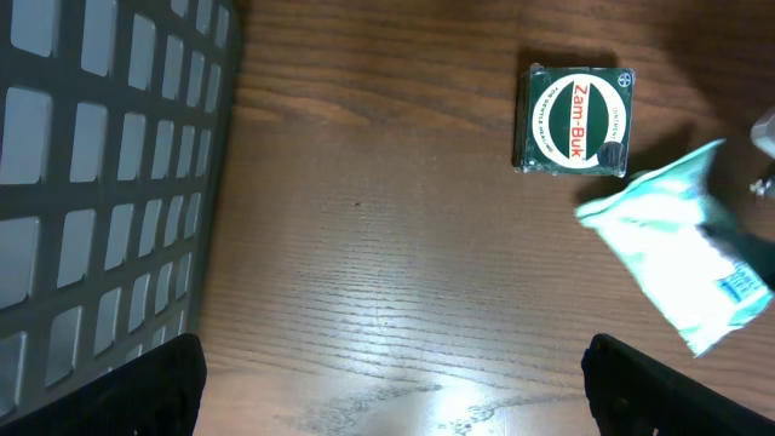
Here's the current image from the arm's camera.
If you want to line up with the pale green wipes pack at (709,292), is it a left or a right move?

Right.

Forward distance along the approach axis, fingertips to the pale green wipes pack?

~4.9 inches.

Vertical misalignment, gripper frame, to the green Zam-Buk tin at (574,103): how much and which way?

1.2 inches up.

With respect to the gripper, is the green Zam-Buk tin located on the left or on the right?

Right.

How much further along its pointing direction must the tool tip go to reach the level of the green Zam-Buk tin?

~6.6 inches.

